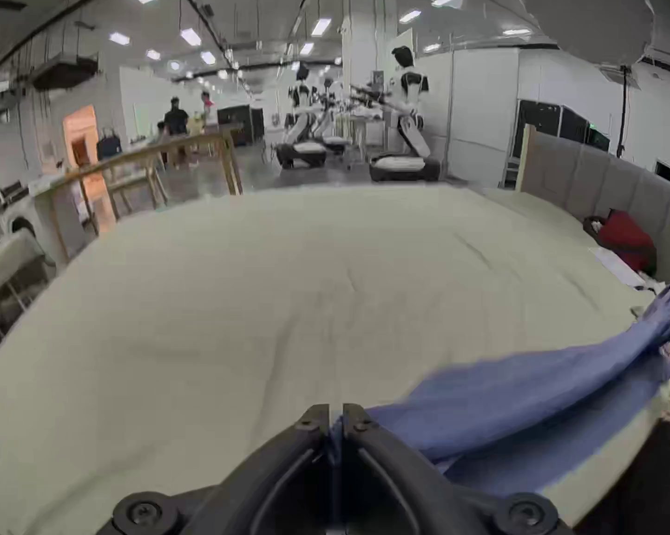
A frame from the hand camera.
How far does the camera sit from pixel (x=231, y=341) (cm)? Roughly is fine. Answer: 33
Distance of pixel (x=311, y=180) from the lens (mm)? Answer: 3074
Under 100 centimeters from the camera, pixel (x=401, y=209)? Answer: yes
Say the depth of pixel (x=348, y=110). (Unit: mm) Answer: 4018
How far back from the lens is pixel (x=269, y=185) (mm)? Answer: 2965
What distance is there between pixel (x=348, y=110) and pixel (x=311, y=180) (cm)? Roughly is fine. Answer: 196
